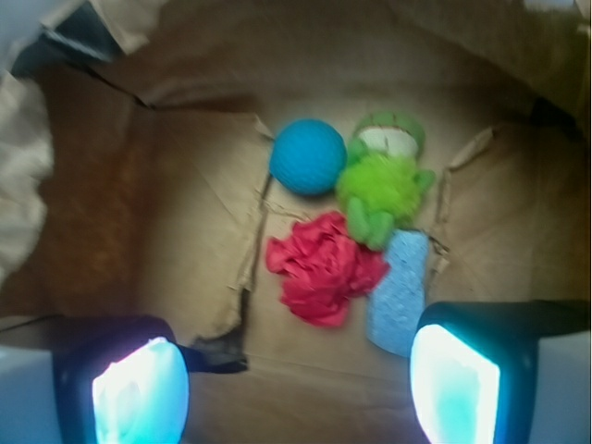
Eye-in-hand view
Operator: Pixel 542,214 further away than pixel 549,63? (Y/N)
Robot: Y
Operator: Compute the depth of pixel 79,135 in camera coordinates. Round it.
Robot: 16 cm
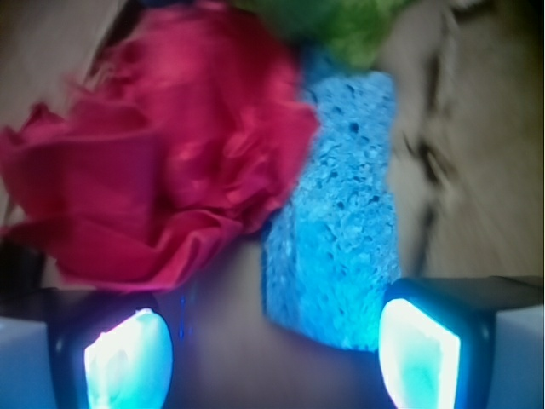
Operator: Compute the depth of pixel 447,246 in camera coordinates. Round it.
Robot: 7 cm
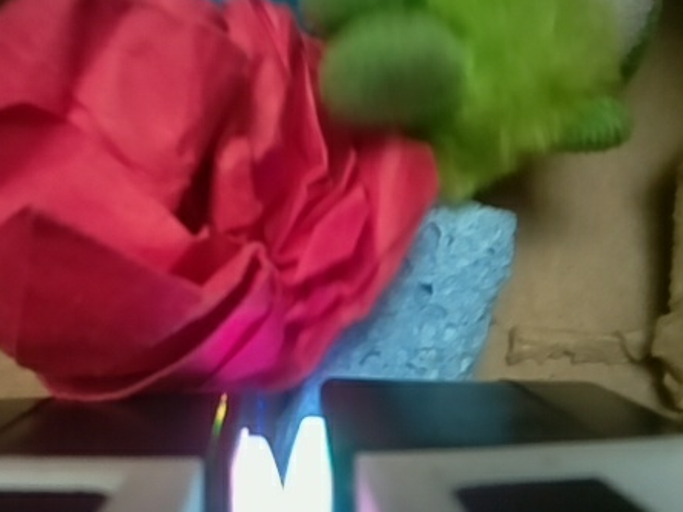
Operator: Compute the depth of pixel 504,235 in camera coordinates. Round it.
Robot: 8 cm
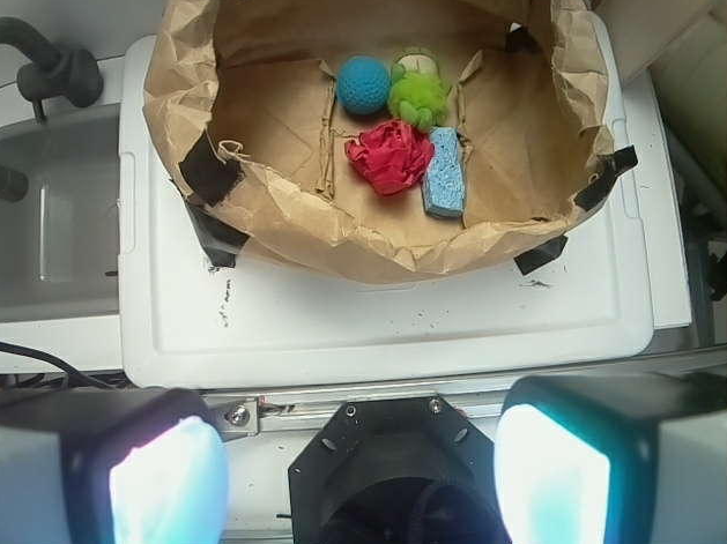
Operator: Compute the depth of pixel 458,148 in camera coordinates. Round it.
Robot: 30 cm
